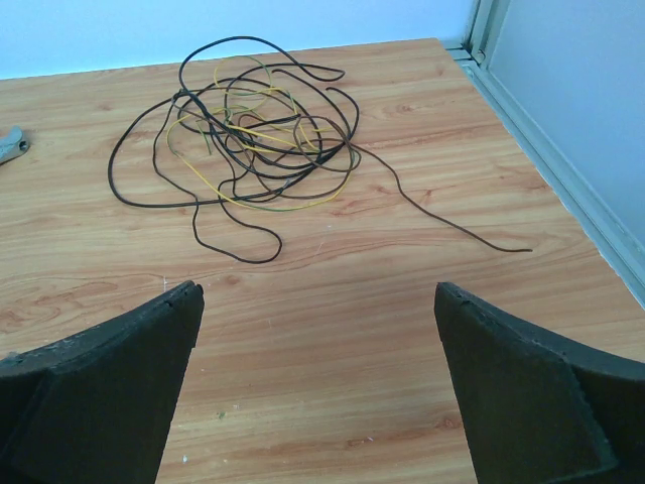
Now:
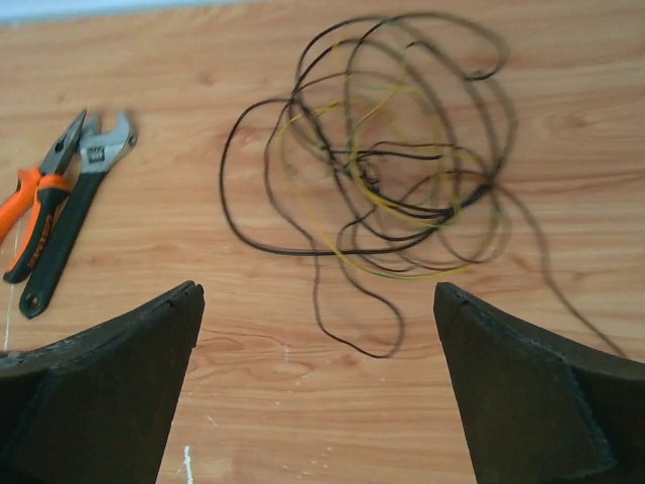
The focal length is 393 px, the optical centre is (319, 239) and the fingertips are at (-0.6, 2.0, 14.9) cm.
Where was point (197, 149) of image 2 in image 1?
[88, 149]
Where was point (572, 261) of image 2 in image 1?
[421, 184]
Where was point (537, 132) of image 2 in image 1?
[377, 115]
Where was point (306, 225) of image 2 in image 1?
[189, 187]
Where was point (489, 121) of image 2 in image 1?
[340, 112]
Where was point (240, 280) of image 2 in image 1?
[120, 234]
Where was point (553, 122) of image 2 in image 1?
[388, 109]
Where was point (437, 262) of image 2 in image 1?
[309, 197]
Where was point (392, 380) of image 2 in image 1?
[273, 289]
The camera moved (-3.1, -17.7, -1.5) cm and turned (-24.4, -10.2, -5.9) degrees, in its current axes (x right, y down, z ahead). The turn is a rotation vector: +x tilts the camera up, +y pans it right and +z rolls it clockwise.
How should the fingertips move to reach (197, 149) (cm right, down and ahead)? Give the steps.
Same point in image 1: (88, 149)
Lens distortion: small
With the camera's turn undone = (88, 149) rotated by (24.4, 10.2, 5.9) degrees = (156, -66)
Disparity in y = -66 - 149 = -215 px
Pixels from centre = -66 - 239 = -305 px
Depth = (focal length · move down - pixels from centre · move ahead) / disparity = (393 · (-17.7) - (-305) · (-1.5)) / (-215) = (-6956.1 - 457.5) / (-215) = -7413.6 / (-215) = 34.5 cm
Right of the camera = (x - centre x) · depth / focal length = (197 - 319) · 34.5 / 393 = -10.7 cm
Down from the camera = (y - centre y) · depth / focal length = (149 - 239) · 34.5 / 393 = -7.9 cm
Offset = (right, down, depth) - fingertips = (-10.7, -7.9, 34.5) - (-0.6, 2.0, 14.9) = (-10.1, -9.9, 19.6) cm
Is that point where the fingertips would close? no
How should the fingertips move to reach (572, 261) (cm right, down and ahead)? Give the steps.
Same point in image 1: (421, 184)
Lens distortion: small
With the camera's turn undone = (421, 184) rotated by (24.4, 10.2, 5.9) degrees = (544, -4)
Disparity in y = -4 - 261 = -265 px
Pixels from centre = -4 - 239 = -243 px
Depth = (focal length · move down - pixels from centre · move ahead) / disparity = (393 · (-17.7) - (-243) · (-1.5)) / (-265) = (-6956.1 - 364.5) / (-265) = -7320.6 / (-265) = 27.6 cm
Right of the camera ≈ 18.0 cm
Down from the camera ≈ 1.6 cm
Offset = (right, down, depth) - fingertips = (18.0, 1.6, 27.6) - (-0.6, 2.0, 14.9) = (18.6, -0.4, 12.7) cm
Is that point where the fingertips would close? no
